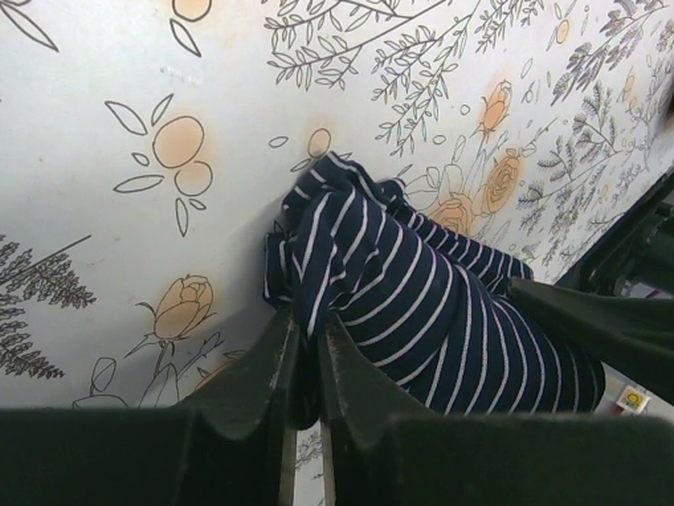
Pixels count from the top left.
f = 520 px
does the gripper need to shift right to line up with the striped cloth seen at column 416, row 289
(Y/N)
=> Y
